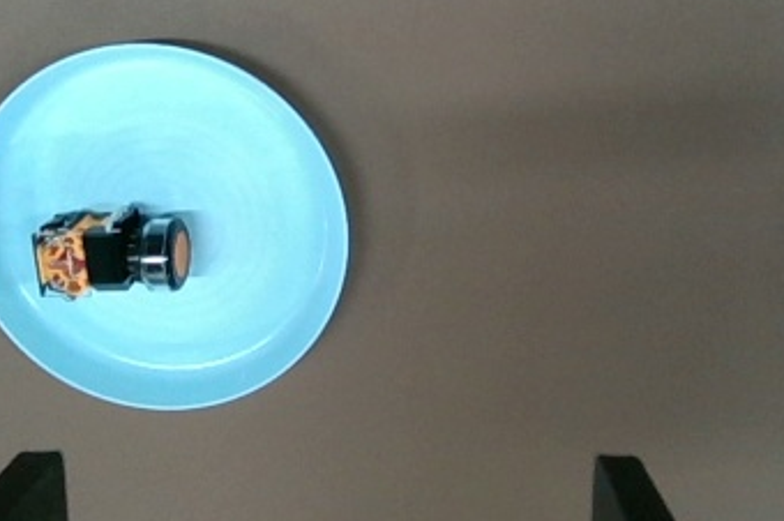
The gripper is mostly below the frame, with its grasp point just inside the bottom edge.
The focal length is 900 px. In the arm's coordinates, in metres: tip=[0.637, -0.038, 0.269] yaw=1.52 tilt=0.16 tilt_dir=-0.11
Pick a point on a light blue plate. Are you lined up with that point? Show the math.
Light blue plate: at (160, 127)
Spot straight below the gripper: (369, 156)
Offset right in the image: about -0.098 m
Offset up in the image: about 0.016 m
Image right, in the arm's axes = (cos(yaw), sin(yaw)) = (cos(1.52), sin(1.52)) = (0.051, 0.999)
Image up, in the arm's axes = (-sin(yaw), cos(yaw)) = (-0.999, 0.051)
Move = offset right * image right + offset up * image up = -0.098 * (0.051, 0.999) + 0.016 * (-0.999, 0.051) = (-0.021, -0.097) m
New position = tip + move = (0.637, -0.038) + (-0.021, -0.097) = (0.616, -0.135) m
Distance to move = sqrt((-0.021)^2 + (-0.097)^2) = 0.099 m
Lined up (within 0.02 m)? 0.099 >= 0.02, so no
